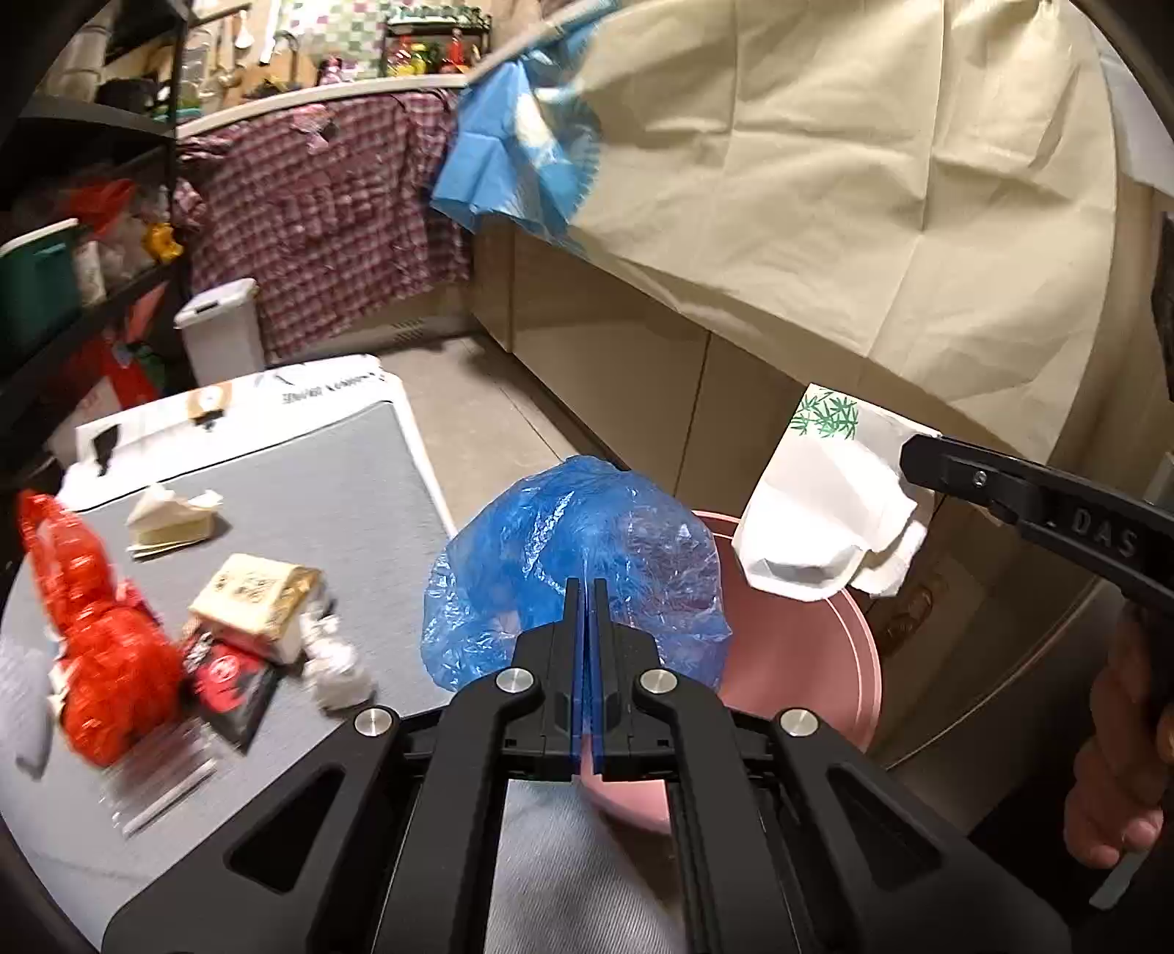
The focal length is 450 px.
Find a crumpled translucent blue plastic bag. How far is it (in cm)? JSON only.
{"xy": [580, 558], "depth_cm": 13.8}
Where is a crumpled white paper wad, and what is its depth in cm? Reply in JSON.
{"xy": [334, 661], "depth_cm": 16.4}
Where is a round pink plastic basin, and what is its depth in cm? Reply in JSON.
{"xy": [808, 661], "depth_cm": 31.5}
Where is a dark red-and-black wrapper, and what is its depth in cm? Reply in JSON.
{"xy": [228, 679], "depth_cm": 16.5}
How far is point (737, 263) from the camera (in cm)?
32.4
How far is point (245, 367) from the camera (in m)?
0.82
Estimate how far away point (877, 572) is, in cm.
14.7
